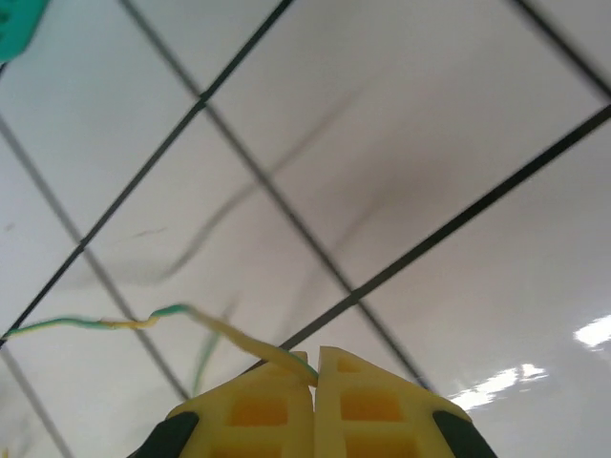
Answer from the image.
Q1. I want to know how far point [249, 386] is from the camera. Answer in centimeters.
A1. It's roughly 7.2 centimeters from the lens.

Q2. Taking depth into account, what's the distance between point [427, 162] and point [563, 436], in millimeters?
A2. Roughly 100 millimeters in a straight line.

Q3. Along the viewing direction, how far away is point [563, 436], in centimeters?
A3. Around 12.2 centimeters.

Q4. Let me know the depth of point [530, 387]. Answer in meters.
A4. Approximately 0.124 meters.

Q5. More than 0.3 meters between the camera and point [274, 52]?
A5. no

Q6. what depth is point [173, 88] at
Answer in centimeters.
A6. Looks like 15.9 centimeters.

